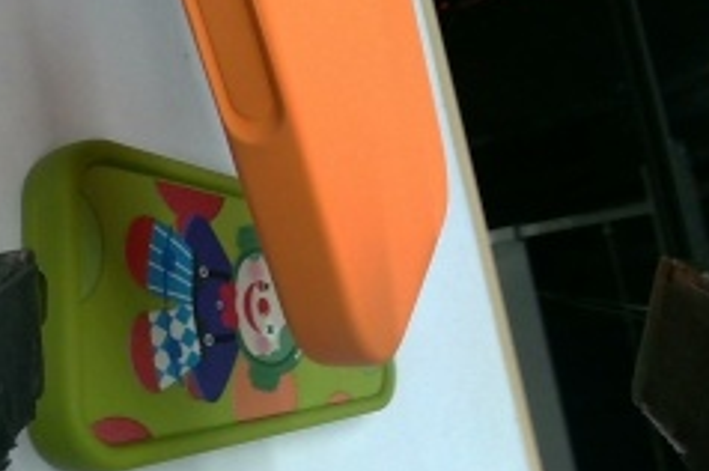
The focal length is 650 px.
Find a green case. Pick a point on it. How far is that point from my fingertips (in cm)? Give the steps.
Where the fingertips would meet: pixel (325, 276), depth ≈ 11.2 cm
Green case: pixel (180, 371), depth ≈ 15.8 cm
Ahead = object depth - fingertip depth = 15.8 - 11.2 = 4.6 cm
Right of the fingertips ≈ -3.2 cm
Down from the fingertips ≈ 2.6 cm
Distance = sqrt(ahead^2 + right^2 + down^2) = sqrt(4.6^2 + (-3.2)^2 + 2.6^2) = 6.2 cm
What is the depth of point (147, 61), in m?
0.186
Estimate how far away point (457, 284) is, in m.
0.363
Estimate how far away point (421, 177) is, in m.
0.118
